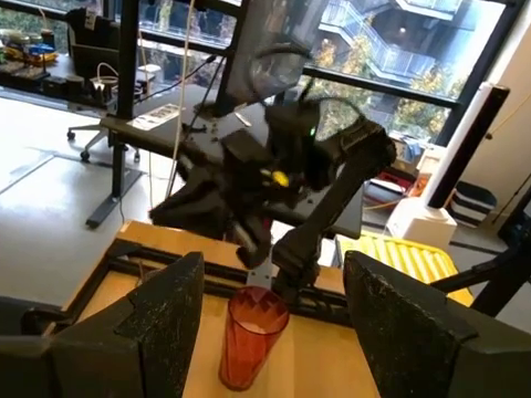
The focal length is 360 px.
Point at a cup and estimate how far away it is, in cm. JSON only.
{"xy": [259, 314], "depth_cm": 52.7}
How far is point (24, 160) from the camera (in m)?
2.522
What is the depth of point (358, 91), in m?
3.274
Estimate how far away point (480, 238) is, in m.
3.151
